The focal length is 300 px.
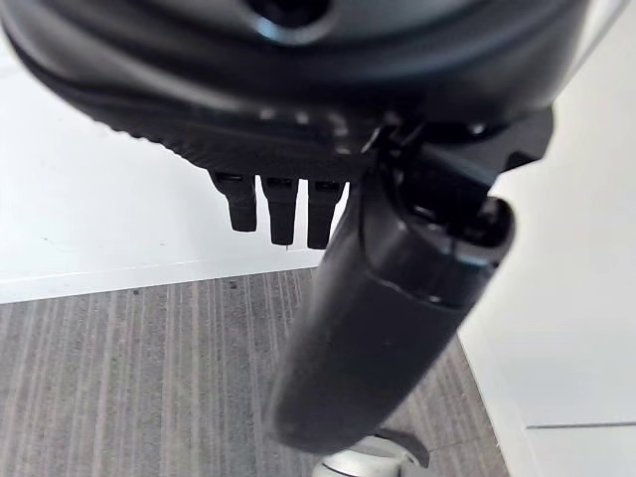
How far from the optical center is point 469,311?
6.2 centimetres

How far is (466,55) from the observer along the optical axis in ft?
0.13

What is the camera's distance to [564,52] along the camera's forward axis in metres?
0.04

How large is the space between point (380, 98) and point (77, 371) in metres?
0.81

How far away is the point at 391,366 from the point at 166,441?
691mm

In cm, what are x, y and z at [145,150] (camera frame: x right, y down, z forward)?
(-23.7, -12.8, 38.4)

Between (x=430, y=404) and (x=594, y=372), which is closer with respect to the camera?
(x=594, y=372)

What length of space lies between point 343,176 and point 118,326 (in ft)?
2.54

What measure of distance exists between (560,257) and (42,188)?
736 mm

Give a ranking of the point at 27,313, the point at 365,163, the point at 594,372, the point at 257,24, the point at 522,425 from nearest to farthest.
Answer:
the point at 257,24 → the point at 365,163 → the point at 594,372 → the point at 522,425 → the point at 27,313

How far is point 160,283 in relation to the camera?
71.3cm

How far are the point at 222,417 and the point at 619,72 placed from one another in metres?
0.81

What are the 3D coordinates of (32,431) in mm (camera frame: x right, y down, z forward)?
(-558, 338, 547)

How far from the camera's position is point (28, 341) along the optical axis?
62.0cm

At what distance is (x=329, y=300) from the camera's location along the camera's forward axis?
0.207ft

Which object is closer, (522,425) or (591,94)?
(591,94)

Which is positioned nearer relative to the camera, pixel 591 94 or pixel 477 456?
pixel 591 94

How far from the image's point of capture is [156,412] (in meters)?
0.59

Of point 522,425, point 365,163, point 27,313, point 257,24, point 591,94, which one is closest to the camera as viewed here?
point 257,24

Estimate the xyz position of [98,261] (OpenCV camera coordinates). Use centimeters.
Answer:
(-45.2, 2.2, 58.5)

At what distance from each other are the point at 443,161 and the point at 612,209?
0.45 m

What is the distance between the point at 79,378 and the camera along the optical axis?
60.2 cm

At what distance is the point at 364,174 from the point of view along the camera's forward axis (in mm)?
62
